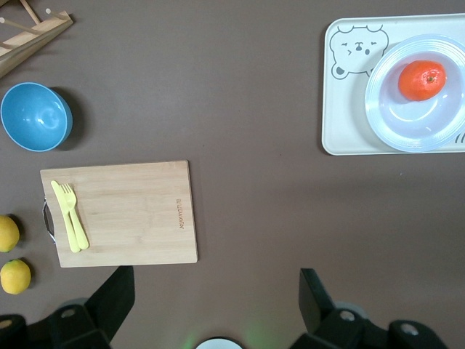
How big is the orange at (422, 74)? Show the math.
Real size ≈ 7.2 cm
Opposite edges: (422, 60), (422, 99)
Apparent size = 99 - 60 = 39 px
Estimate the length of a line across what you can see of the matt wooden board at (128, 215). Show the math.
Real size ≈ 32.5 cm
Opposite edges: (53, 220), (193, 211)
Apparent size = √((193 - 53)² + (220 - 211)²) = 140 px
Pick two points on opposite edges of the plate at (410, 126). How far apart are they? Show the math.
Real size ≈ 22.6 cm
Opposite edges: (414, 36), (414, 151)
Apparent size = 151 - 36 = 115 px
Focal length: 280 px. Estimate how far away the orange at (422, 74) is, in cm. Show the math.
Depth = focal length × real size / apparent size = 280 × 7.2 / 39 = 51.7 cm
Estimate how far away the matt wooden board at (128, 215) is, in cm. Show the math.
Depth = focal length × real size / apparent size = 280 × 32.5 / 140 = 65.0 cm
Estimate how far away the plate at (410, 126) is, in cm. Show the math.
Depth = focal length × real size / apparent size = 280 × 22.6 / 115 = 55.0 cm
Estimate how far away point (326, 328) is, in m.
0.098
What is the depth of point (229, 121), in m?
0.596
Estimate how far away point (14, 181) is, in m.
0.638
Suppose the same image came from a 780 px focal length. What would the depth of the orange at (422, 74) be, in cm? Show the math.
Depth = focal length × real size / apparent size = 780 × 7.2 / 39 = 144.0 cm
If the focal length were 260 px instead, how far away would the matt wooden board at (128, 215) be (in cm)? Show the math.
Depth = focal length × real size / apparent size = 260 × 32.5 / 140 = 60.4 cm
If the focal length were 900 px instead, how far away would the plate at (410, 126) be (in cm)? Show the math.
Depth = focal length × real size / apparent size = 900 × 22.6 / 115 = 176.9 cm
